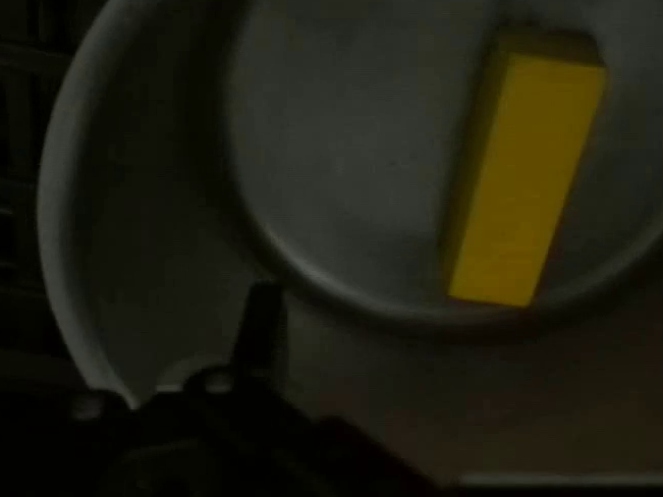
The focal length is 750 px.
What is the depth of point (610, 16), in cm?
21.5
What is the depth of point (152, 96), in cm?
19.7
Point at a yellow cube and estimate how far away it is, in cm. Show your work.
Location: (531, 171)
Endpoints: (483, 305), (553, 31)
Size in the image = √((553 - 483)² + (305 - 31)²) = 283 px
True size ≈ 8.3 cm
Distance = focal length × true size / size in the image = 750 × 8.3 / 283 = 22.0 cm
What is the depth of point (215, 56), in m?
0.22
